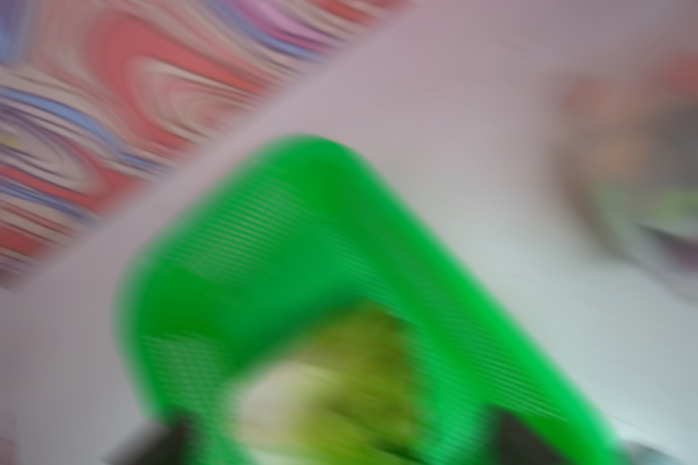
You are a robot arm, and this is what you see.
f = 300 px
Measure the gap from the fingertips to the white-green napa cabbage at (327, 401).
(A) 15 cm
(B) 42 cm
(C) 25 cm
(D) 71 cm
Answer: A
